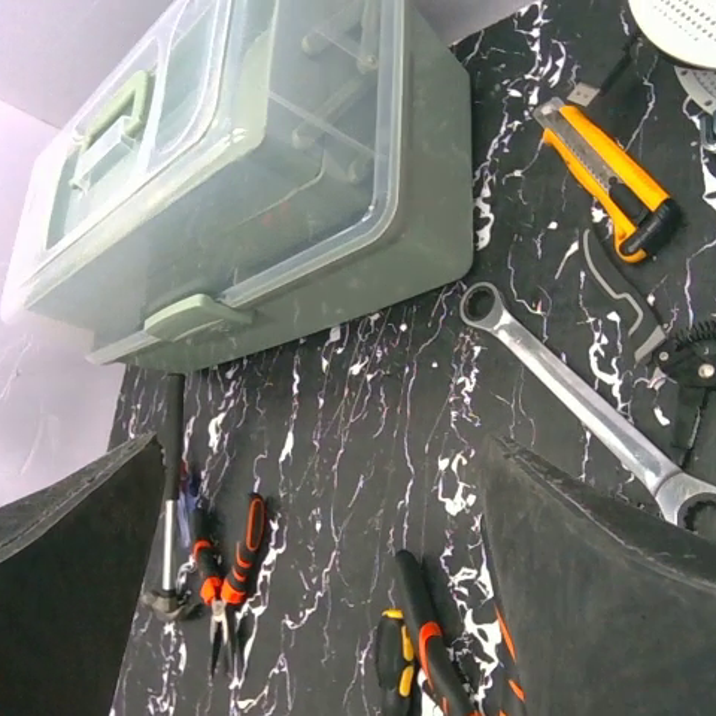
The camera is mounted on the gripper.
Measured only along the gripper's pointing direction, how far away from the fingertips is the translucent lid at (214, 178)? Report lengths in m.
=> 0.248m from the fingertips.
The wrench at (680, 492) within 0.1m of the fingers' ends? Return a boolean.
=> false
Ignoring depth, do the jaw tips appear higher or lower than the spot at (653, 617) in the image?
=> In the image, the jaw tips appear higher than the spot at (653, 617).
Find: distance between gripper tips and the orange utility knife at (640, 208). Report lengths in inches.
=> I'd put it at 12.0in.
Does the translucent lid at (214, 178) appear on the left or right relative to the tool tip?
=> The translucent lid at (214, 178)? left.
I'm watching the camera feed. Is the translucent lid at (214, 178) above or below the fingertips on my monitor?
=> The translucent lid at (214, 178) appears above the fingertips in the photo.
